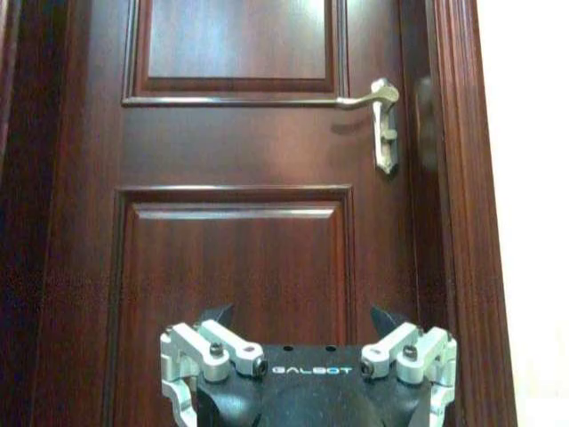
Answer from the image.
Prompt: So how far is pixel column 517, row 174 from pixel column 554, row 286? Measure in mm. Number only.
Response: 144

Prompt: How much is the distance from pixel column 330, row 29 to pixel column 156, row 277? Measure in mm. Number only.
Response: 511

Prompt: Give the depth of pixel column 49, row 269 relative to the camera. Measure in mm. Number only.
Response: 521

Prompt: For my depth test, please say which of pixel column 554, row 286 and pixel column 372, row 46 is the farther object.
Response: pixel column 372, row 46

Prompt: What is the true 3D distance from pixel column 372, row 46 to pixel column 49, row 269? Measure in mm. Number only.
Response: 701

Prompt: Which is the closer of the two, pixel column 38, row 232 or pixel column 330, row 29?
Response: pixel column 38, row 232

